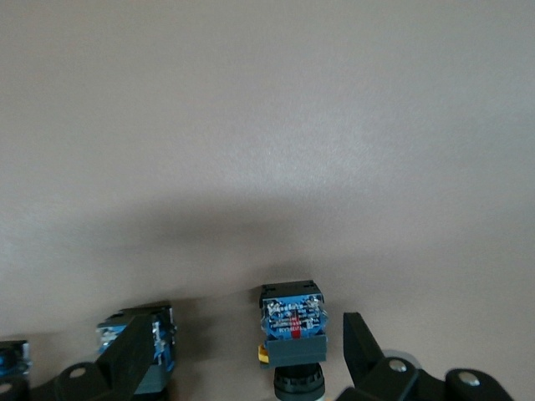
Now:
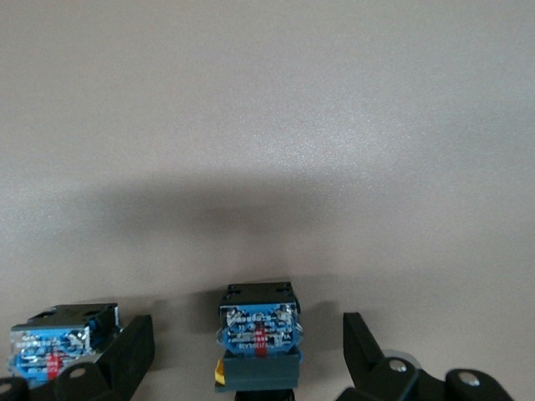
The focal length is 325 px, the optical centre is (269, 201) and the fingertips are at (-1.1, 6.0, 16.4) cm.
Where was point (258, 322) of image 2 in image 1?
[293, 310]
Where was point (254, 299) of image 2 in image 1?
[288, 293]
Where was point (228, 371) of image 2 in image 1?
[271, 351]
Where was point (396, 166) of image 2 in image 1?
[391, 183]
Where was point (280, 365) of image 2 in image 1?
[311, 344]
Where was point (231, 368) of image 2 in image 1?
[273, 349]
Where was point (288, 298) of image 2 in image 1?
[314, 291]
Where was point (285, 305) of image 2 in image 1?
[313, 296]
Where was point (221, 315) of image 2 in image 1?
[263, 306]
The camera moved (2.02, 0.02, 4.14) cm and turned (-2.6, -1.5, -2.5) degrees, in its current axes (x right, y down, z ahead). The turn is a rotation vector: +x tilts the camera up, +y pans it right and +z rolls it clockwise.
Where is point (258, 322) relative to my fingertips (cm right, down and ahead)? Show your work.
Match in image 1: (293, 310)
Lens distortion: small
With the camera's turn undone = (293, 310) rotated by (2.6, 1.5, 2.5) degrees = (297, 295)
Disparity in x = 297 − 258 = 39 px
Pixels from centre = 297 − 269 = 28 px
Depth = (focal length × move right − pixels from centre × move ahead) ÷ disparity = (325 × 2.02 − 28 × 4.14) ÷ 39 = (656.5 − 115.92) ÷ 39 = 540.58 ÷ 39 = 13.9 cm
Right of the camera = (x − centre x) × depth ÷ focal length = (258 − 269) × 13.9 ÷ 325 = -0.5 cm
Down from the camera = (y − centre y) × depth ÷ focal length = (322 − 201) × 13.9 ÷ 325 = 5.2 cm
Offset = (right, down, depth) − fingertips = (-0.5, 5.2, 13.9) − (-1.1, 6.0, 16.4) = (0.6, -0.8, -2.5) cm
Would the fingertips close on that exact spot? maybe
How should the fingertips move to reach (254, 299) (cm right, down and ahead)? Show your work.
Match in image 1: (288, 293)
Lens distortion: small
With the camera's turn undone = (288, 293) rotated by (2.6, 1.5, 2.5) degrees = (293, 278)
Disparity in x = 293 − 254 = 39 px
Pixels from centre = 293 − 269 = 24 px
Depth = (focal length × move right − pixels from centre × move ahead) ÷ disparity = (325 × 2.02 − 24 × 4.14) ÷ 39 = (656.5 − 99.36) ÷ 39 = 557.14 ÷ 39 = 14.3 cm
Right of the camera = (x − centre x) × depth ÷ focal length = (254 − 269) × 14.3 ÷ 325 = -0.7 cm
Down from the camera = (y − centre y) × depth ÷ focal length = (299 − 201) × 14.3 ÷ 325 = 4.3 cm
Offset = (right, down, depth) − fingertips = (-0.7, 4.3, 14.3) − (-1.1, 6.0, 16.4) = (0.4, -1.7, -2.1) cm
Would the fingertips close on that exact spot? no
